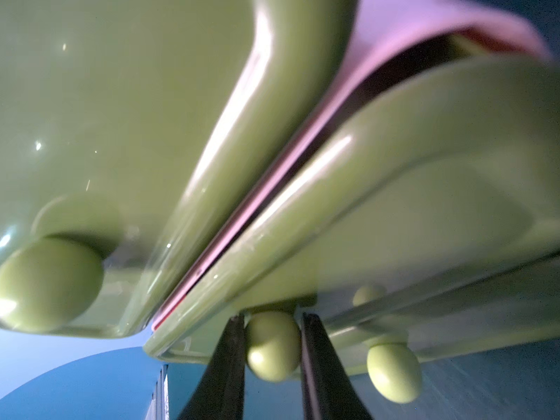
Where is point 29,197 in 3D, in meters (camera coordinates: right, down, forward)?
(-0.062, -0.003, 0.053)

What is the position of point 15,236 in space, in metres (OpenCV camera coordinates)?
(-0.073, 0.007, 0.059)

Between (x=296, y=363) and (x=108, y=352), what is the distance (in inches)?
31.23

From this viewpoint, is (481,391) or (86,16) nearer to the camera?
(86,16)

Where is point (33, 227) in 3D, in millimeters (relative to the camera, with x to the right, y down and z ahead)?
(-66, 4, 58)

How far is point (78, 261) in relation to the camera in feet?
0.192

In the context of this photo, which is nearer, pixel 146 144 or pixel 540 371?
pixel 146 144

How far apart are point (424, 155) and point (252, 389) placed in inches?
2.56

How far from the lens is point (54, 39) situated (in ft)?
0.118

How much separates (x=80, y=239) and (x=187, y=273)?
0.035 m

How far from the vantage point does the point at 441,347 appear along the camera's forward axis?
0.120 m

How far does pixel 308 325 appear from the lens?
0.260 feet

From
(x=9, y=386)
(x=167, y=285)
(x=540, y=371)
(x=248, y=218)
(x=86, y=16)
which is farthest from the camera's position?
(x=9, y=386)

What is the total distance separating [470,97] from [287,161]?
0.033 metres

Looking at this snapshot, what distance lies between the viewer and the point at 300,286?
0.262ft

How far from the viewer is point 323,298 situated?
3.45 inches

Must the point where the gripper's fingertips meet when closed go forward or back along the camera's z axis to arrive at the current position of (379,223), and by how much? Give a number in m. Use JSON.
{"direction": "back", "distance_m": 0.037}

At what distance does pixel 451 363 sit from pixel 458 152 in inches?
5.32

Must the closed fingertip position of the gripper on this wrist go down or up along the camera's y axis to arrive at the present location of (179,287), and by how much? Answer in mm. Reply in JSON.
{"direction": "up", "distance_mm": 19}

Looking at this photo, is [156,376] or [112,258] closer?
[112,258]

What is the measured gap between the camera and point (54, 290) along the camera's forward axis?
0.055 metres

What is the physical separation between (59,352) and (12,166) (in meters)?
0.811

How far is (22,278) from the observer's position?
0.170 feet

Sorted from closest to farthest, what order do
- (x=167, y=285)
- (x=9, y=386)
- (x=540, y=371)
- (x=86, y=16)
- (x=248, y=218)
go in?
(x=86, y=16) < (x=248, y=218) < (x=167, y=285) < (x=540, y=371) < (x=9, y=386)

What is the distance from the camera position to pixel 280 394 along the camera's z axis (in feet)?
0.748

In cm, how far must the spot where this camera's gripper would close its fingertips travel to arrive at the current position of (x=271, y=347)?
1.9

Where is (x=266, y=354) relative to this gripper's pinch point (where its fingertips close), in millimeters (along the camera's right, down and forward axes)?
(-2, -5, -18)
